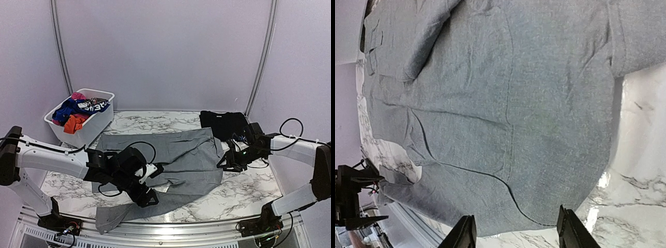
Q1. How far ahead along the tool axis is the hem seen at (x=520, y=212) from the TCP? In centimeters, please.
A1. Around 5.8 cm.

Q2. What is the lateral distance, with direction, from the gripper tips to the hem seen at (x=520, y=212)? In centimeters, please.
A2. Right by 0.9 cm.

